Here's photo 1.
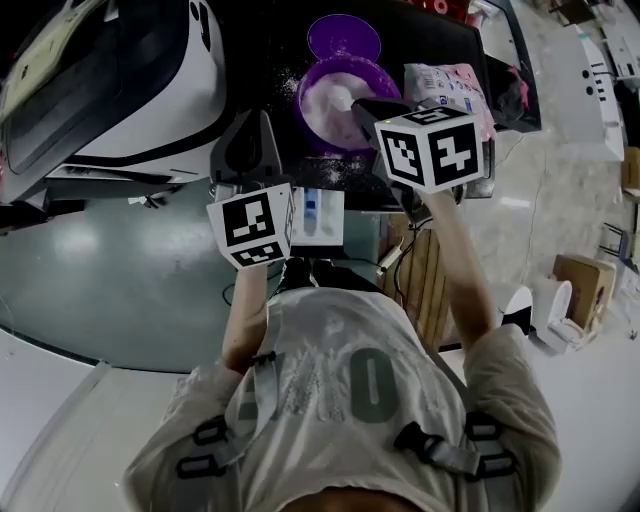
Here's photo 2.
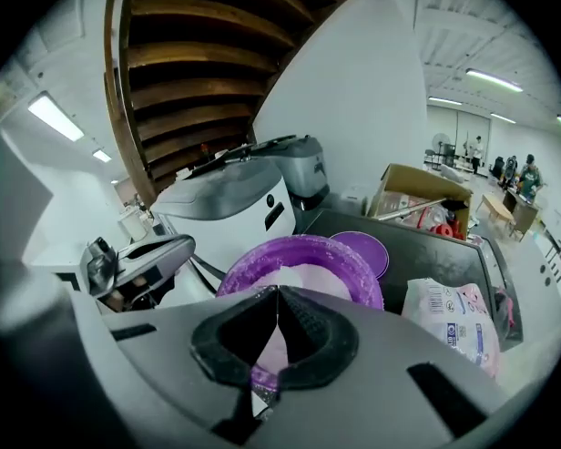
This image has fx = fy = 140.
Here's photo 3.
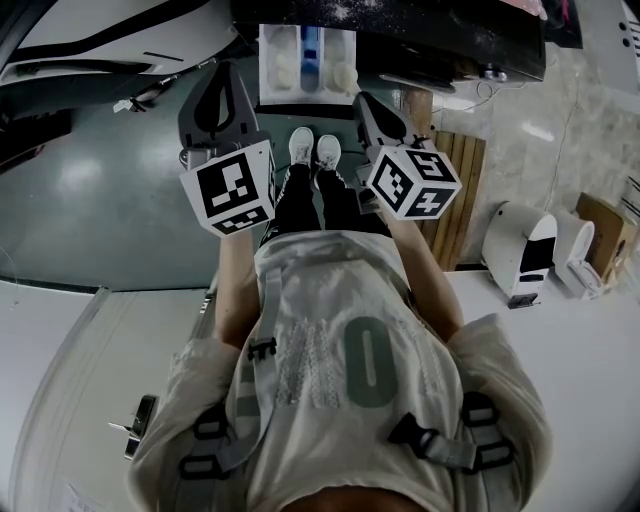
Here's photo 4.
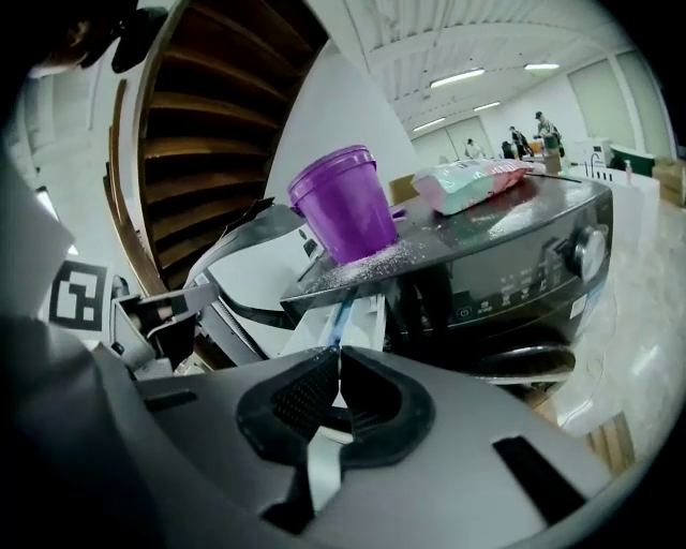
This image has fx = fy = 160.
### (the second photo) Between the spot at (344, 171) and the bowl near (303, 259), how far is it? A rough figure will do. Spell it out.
one thousand three hundred thirty-nine millimetres

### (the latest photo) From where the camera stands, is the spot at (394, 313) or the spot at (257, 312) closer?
the spot at (394, 313)

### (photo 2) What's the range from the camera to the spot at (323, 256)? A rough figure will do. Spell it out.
one hundred seventy-four millimetres

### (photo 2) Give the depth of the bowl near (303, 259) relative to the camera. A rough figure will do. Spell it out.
one hundred eighty-eight millimetres

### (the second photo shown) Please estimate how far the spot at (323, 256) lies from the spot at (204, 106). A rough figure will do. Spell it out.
one thousand four hundred seventy-two millimetres

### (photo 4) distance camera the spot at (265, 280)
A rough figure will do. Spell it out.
four hundred ninety-eight millimetres

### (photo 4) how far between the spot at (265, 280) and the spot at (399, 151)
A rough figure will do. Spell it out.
one thousand five hundred forty-nine millimetres

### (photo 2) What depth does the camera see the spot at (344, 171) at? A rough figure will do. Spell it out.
one thousand two hundred thirty-seven millimetres

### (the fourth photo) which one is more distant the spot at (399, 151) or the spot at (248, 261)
the spot at (399, 151)

